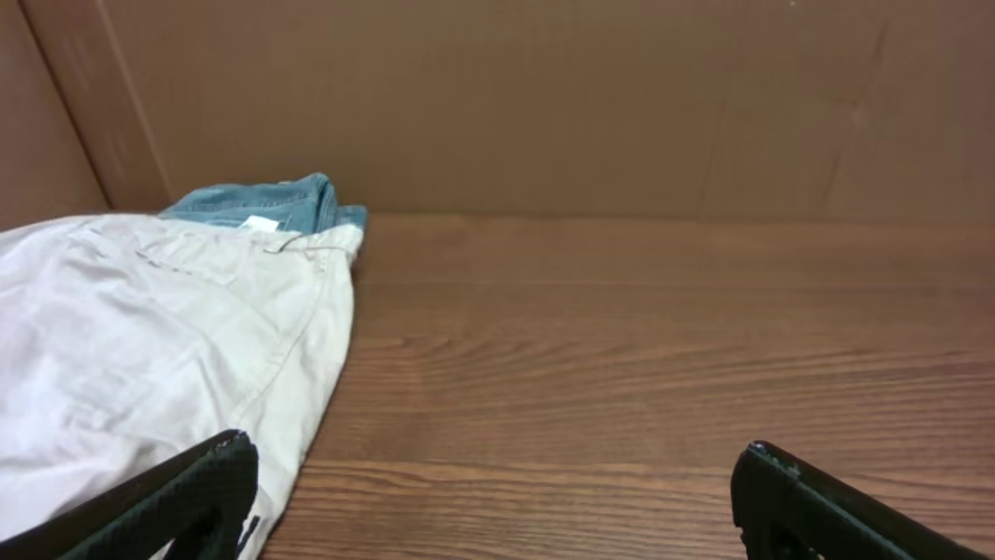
[request] What is the lateral distance, with direction, from the gripper tips to the beige shorts at <142, 358>?
(a) 0.237m right (b) 0.237m left
[reply] b
[request] How far forward is the beige shorts at <142, 358>, measured from the fingertips along where the gripper points?
(a) 0.403m (b) 0.204m
[reply] b
